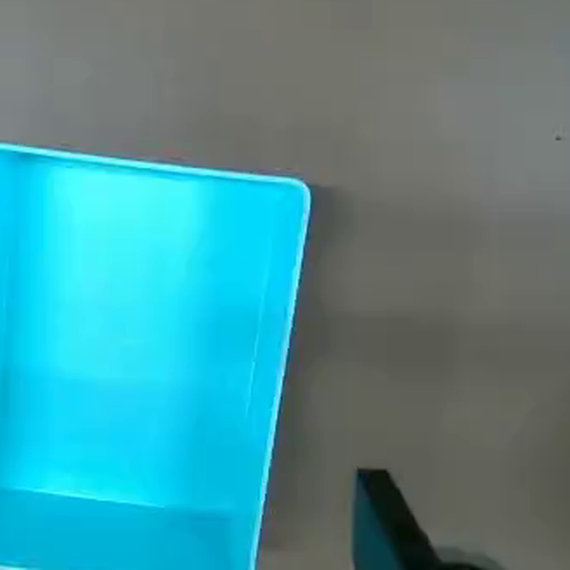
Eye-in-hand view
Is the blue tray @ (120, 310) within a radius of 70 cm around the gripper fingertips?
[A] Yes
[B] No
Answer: [A]
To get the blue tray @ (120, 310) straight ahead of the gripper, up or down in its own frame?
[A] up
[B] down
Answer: [B]
